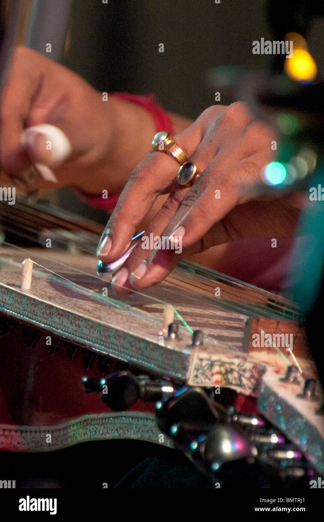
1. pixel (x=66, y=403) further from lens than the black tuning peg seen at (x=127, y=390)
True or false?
True.
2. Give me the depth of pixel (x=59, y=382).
About 41.9cm.
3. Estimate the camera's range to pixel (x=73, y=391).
About 41.8cm.
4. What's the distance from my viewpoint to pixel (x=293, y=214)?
About 43.7cm.
